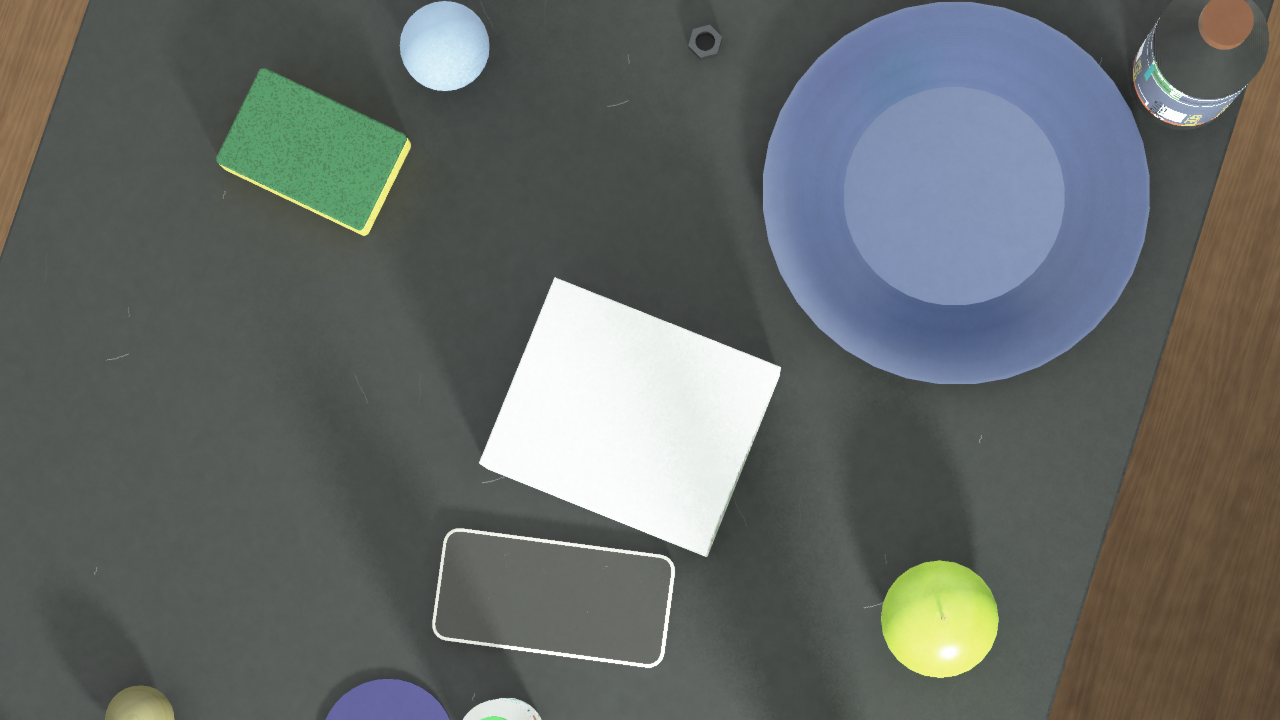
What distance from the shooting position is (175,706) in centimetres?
194.7

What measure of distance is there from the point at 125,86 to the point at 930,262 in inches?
20.86

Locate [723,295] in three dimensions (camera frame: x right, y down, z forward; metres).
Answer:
(0.053, -0.041, 1.959)

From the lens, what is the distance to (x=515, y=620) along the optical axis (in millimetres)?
1936

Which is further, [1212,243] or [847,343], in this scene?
[1212,243]

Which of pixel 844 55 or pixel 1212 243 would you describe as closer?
pixel 844 55

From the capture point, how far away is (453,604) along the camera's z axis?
193.8 centimetres

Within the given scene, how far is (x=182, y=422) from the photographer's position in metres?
1.963

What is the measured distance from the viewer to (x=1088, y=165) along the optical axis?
1949 mm

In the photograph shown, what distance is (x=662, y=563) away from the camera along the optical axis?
193.6 cm

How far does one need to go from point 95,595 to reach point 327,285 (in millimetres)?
246

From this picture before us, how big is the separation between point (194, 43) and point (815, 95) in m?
0.402

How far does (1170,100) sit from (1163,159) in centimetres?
8.0

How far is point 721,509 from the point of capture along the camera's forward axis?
1880mm

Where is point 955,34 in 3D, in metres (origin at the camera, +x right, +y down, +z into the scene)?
(0.200, -0.207, 1.955)

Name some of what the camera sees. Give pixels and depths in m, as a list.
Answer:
- plate (956,193): 1.956 m
- ball (444,46): 1.923 m

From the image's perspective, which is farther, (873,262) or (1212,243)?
(1212,243)

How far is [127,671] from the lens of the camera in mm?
1950
